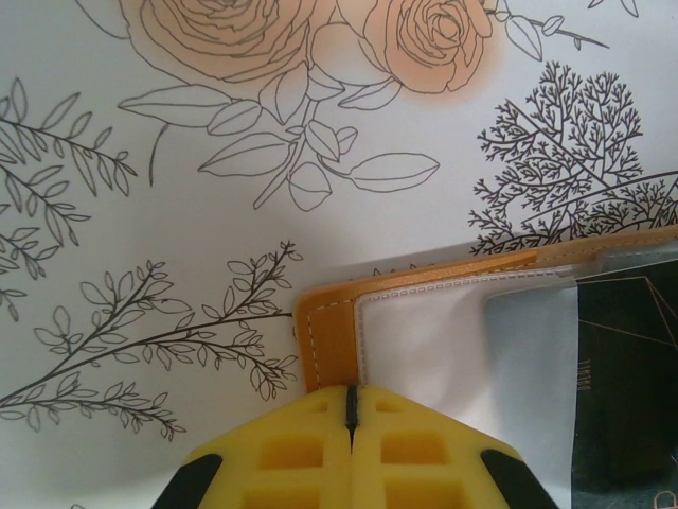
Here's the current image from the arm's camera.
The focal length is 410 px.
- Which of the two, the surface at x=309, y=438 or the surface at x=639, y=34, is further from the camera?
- the surface at x=639, y=34
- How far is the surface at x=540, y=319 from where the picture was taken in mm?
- 95 mm
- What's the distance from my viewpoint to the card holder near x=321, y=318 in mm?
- 90 mm
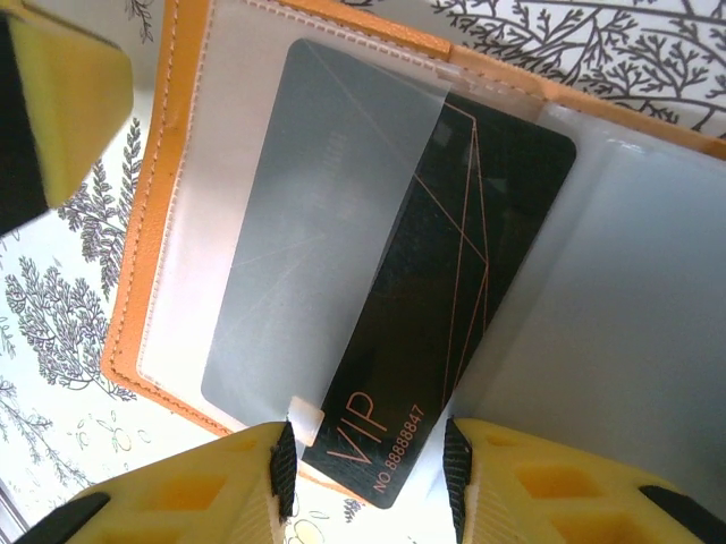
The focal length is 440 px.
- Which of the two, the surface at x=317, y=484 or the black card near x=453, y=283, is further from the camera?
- the surface at x=317, y=484
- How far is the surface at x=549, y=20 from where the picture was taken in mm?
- 75 mm
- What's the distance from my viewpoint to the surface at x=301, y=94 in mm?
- 89 mm
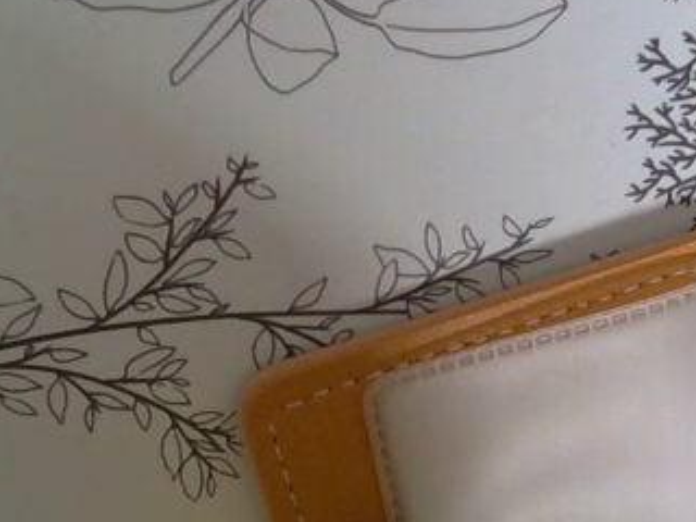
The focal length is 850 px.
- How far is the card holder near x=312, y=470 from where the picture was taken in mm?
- 89 mm
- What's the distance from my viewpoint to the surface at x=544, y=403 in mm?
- 91 mm
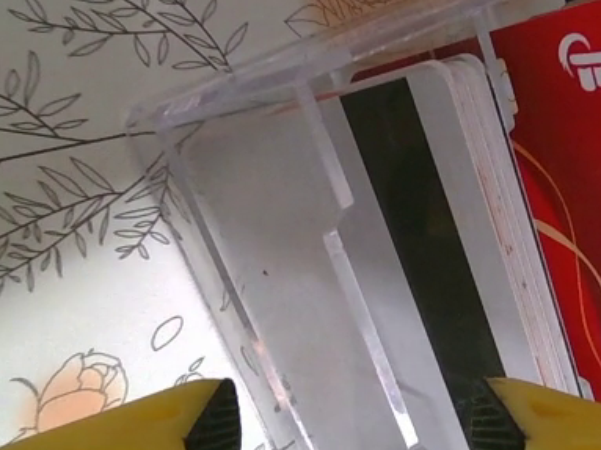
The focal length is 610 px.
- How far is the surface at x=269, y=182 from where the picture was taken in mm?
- 119 mm
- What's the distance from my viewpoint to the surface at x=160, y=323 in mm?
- 134 mm
